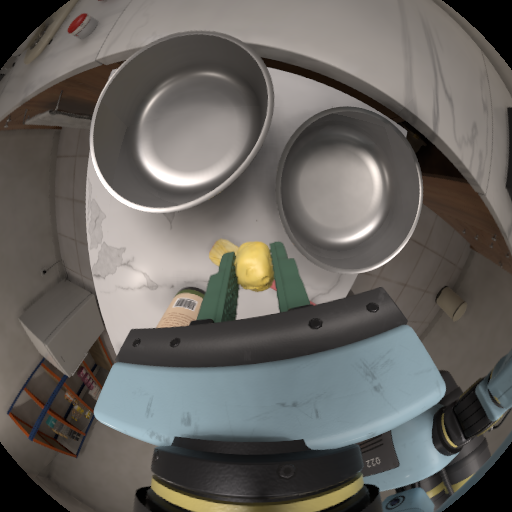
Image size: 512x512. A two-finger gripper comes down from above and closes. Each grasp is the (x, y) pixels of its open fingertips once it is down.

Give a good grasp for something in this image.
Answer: [[261, 197], [310, 195]]

